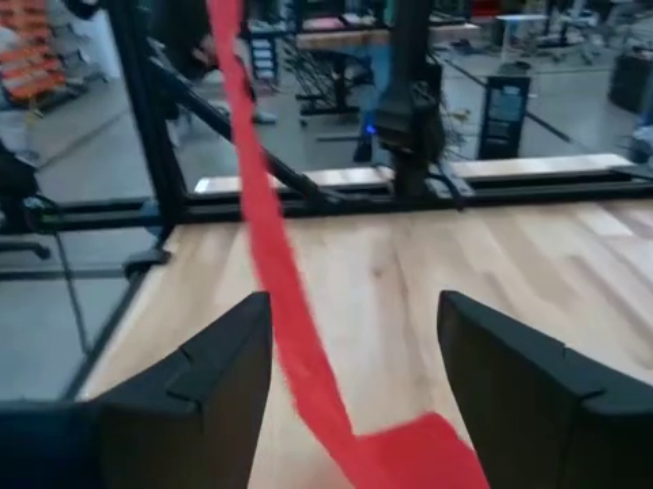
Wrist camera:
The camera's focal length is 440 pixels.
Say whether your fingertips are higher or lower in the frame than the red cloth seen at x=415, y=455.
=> higher
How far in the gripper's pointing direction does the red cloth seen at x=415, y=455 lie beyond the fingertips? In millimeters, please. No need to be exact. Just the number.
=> 150
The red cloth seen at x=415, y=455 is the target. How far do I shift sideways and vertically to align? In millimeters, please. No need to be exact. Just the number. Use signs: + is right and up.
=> 63, -204
